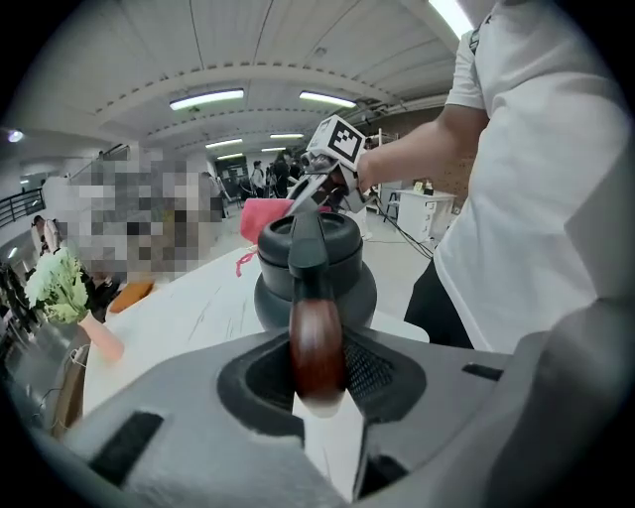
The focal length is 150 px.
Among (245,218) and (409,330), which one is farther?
(409,330)

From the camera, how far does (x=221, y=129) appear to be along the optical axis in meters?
3.304

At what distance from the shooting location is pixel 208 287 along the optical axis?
38.5cm

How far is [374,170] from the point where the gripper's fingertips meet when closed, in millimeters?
273

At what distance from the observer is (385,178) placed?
26.8cm

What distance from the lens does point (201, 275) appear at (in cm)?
44.0

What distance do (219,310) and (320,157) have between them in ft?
1.277

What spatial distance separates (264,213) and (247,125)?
548.4 cm

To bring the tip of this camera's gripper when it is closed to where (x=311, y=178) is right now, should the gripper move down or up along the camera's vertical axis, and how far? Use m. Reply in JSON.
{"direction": "up", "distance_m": 0.180}

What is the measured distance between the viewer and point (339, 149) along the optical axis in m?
0.195

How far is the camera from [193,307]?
31.4 cm

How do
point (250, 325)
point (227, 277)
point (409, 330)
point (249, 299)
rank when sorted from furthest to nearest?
1. point (227, 277)
2. point (249, 299)
3. point (250, 325)
4. point (409, 330)

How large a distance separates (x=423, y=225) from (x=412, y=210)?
0.965ft

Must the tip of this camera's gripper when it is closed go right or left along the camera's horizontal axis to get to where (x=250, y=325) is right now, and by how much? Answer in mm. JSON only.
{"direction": "left", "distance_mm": 146}

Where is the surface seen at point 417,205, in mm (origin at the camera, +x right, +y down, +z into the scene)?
(1537, -701, 2003)

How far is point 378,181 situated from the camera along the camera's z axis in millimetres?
275

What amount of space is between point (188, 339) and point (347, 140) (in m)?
0.481

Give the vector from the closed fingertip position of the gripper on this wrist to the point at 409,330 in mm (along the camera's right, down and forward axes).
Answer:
(166, 98, 128)

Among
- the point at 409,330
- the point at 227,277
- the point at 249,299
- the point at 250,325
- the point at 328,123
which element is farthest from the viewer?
the point at 227,277

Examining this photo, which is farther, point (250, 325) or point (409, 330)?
point (250, 325)

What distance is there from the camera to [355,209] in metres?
0.279

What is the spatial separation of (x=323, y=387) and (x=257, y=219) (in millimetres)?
211

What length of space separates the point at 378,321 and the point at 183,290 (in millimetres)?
554

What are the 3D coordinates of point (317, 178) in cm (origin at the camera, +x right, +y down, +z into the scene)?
(-0.1, -11.8, 22.6)

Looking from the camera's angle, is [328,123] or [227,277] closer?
[328,123]

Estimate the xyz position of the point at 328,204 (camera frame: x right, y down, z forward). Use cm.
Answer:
(2.2, -8.9, 28.0)

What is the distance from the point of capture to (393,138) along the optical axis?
112.15 inches
